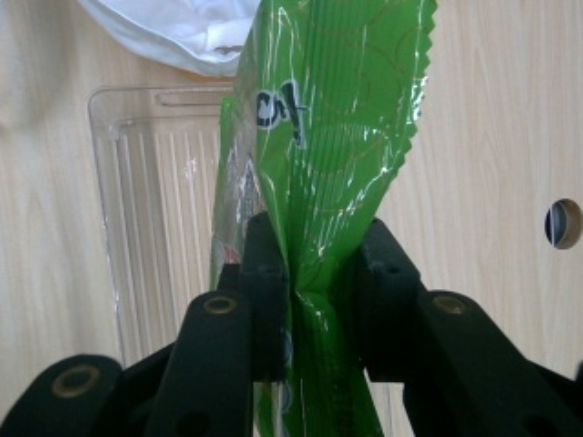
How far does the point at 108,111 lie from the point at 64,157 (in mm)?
42

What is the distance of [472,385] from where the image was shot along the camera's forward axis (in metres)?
0.053

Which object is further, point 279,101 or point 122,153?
point 122,153

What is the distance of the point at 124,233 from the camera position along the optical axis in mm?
274

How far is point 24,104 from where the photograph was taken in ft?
0.825

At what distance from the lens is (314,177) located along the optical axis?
3.08 inches

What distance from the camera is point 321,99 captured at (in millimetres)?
75

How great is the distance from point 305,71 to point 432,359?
54 mm

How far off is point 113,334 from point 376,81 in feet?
0.880

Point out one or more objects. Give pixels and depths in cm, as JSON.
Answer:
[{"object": "snack packet", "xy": [321, 155], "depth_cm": 7.7}]

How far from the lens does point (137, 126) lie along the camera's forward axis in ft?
0.894

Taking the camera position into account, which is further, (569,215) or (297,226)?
(569,215)

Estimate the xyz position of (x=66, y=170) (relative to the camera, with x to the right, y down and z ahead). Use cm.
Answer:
(-15.2, -3.3, 26.1)

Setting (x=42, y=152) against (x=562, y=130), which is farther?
(x=562, y=130)

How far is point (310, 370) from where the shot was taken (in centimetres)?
7.9

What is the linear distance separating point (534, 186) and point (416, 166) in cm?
13.0

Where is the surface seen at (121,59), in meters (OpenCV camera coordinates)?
(-0.117, -0.110, 0.267)

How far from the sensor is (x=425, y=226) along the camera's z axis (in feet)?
1.133
